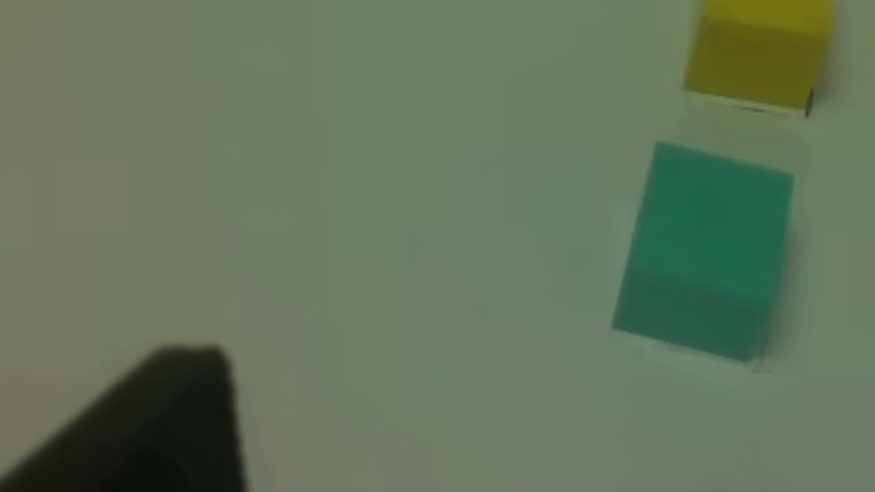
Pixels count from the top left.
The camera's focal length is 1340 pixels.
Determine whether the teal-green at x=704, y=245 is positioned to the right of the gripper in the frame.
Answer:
Yes
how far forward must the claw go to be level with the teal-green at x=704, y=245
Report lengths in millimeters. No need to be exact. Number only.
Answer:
213
